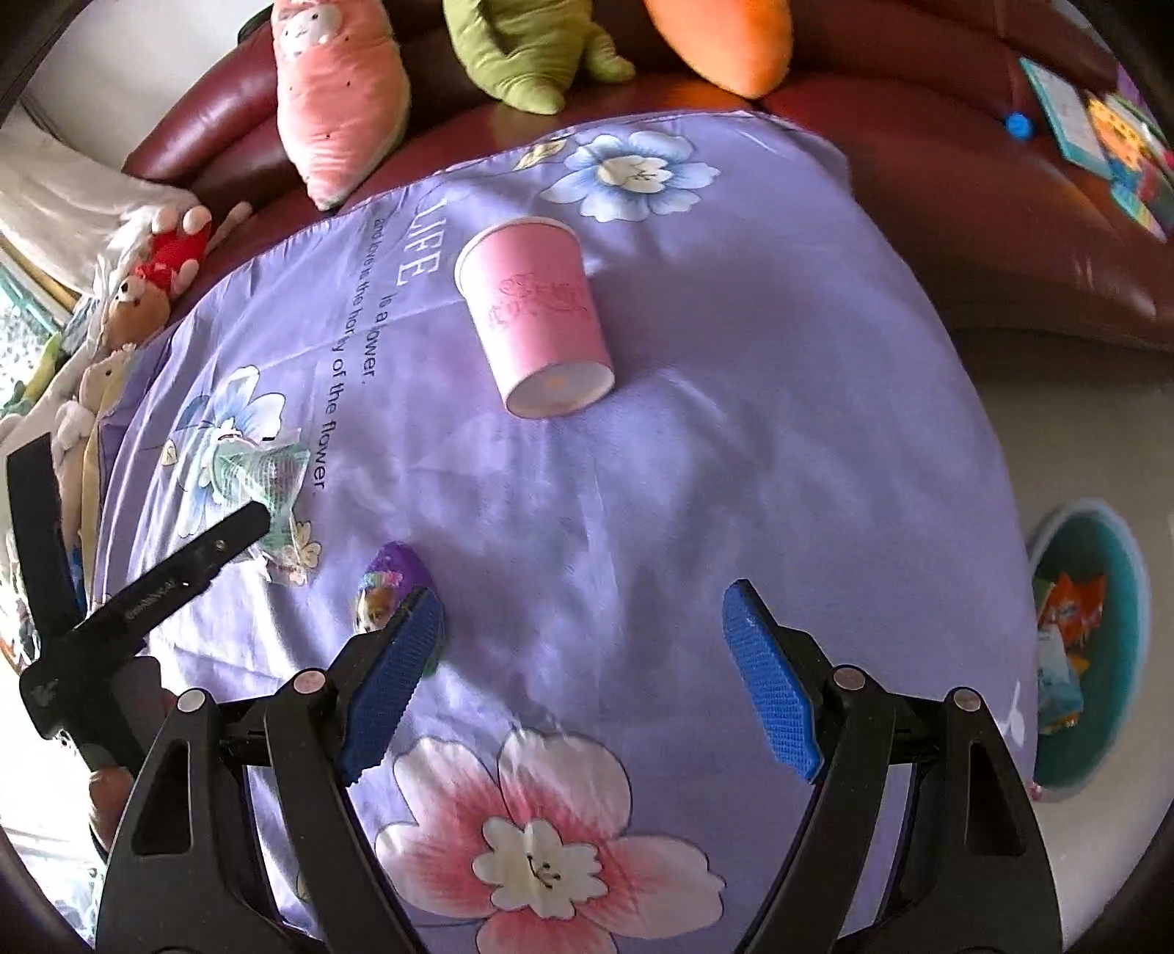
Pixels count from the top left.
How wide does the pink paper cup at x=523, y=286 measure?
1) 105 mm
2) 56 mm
2

